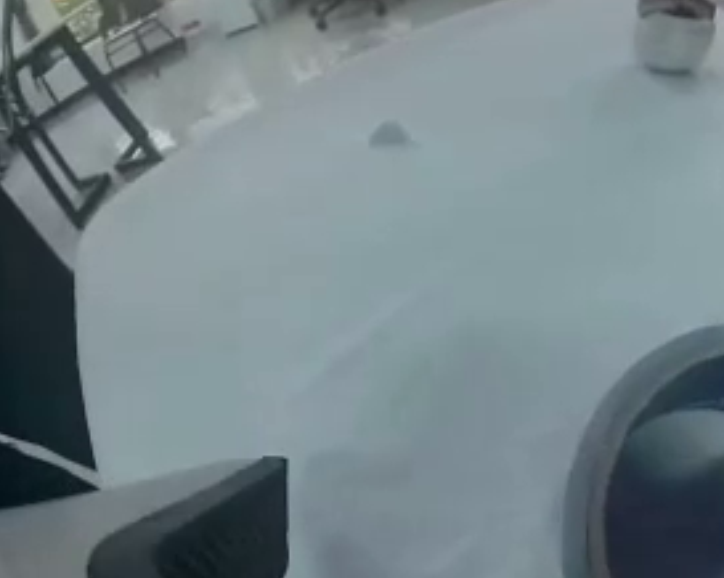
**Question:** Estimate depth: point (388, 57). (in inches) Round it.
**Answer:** 12 in

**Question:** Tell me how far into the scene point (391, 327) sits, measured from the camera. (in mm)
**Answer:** 170 mm

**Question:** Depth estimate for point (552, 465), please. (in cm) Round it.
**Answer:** 11 cm

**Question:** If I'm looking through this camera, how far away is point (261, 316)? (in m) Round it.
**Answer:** 0.20 m

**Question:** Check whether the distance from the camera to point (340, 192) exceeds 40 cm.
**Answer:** no

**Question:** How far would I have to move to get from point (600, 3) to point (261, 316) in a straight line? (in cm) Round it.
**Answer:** 41 cm

